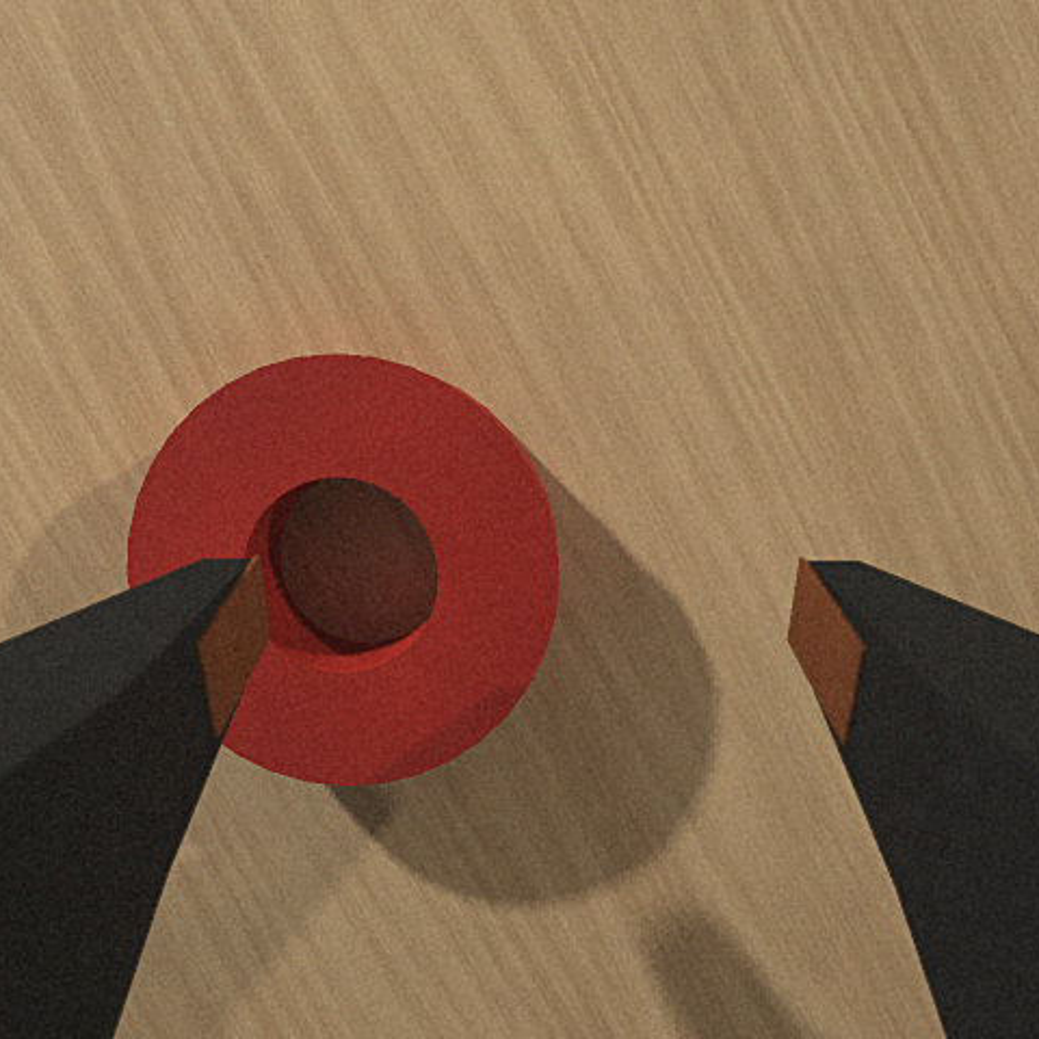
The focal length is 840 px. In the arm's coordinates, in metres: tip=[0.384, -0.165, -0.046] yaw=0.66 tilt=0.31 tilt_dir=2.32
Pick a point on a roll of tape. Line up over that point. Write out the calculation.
Roll of tape: at (464, 507)
Where the gripper would land: (529, 570)
Error right in the image ≈ -0.010 m
Error up in the image ≈ 0.010 m
Image right, in the arm's axes = (cos(yaw), sin(yaw)) = (cos(0.66), sin(0.66)) = (0.790, 0.613)
Image up, in the arm's axes = (-sin(yaw), cos(yaw)) = (-0.613, 0.790)
Move = error right · image right + error up · image up = -0.010 · (0.790, 0.613) + 0.010 · (-0.613, 0.790) = (-0.014, 0.002) m
Target = tip + move = (0.384, -0.165) + (-0.014, 0.002) = (0.370, -0.163) m
Length of the move = √((-0.014)² + 0.002²) = 0.014 m
Lined up already (within 0.02 m)? 0.014 < 0.02, so yes
